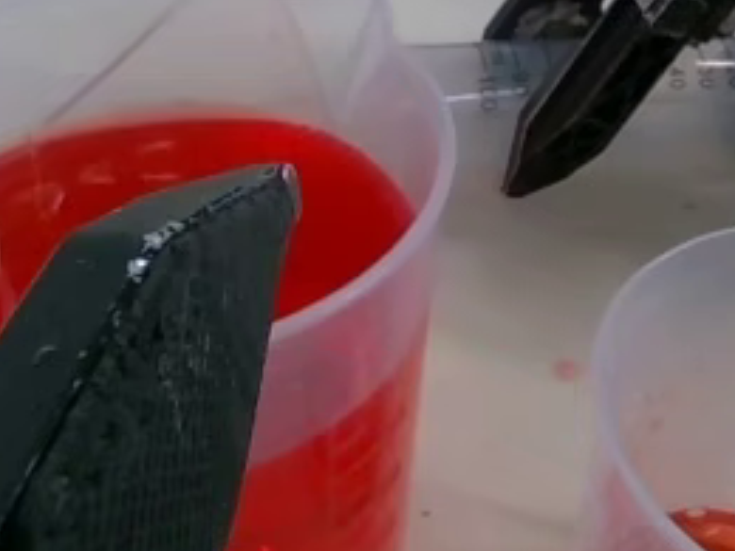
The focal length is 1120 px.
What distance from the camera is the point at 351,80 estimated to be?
198mm

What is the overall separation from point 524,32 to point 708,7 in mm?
61

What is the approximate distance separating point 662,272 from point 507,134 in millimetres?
128

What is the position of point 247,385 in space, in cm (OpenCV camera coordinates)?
(-0.9, 0.8, 9.3)

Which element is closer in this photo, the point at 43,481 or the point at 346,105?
the point at 43,481

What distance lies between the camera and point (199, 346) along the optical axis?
8.4 centimetres

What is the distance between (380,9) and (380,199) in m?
0.033

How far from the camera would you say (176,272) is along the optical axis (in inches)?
3.17

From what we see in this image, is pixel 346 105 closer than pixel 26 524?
No

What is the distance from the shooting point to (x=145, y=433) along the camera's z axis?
0.247ft

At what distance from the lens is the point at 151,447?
3.00 inches

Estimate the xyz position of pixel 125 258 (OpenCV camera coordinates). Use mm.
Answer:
(-16, -1, 78)

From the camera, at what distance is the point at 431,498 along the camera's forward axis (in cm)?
25.1

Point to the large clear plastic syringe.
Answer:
(727, 83)

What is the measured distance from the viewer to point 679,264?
0.184 metres

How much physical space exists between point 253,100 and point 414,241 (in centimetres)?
6.1

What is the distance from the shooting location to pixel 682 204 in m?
0.311
